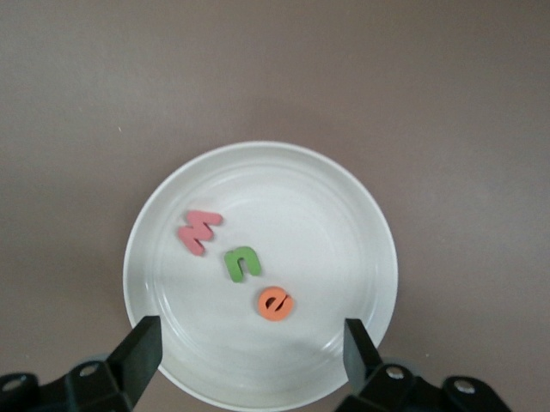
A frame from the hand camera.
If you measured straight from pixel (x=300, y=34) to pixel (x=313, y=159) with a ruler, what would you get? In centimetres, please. 10.3 centimetres.
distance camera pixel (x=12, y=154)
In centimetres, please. 25.5 centimetres.
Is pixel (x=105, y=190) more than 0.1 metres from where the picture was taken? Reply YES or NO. YES.
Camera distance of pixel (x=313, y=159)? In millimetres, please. 239 millimetres.
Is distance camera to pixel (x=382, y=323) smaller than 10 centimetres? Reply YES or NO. NO.
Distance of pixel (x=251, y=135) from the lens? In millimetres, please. 261 millimetres.
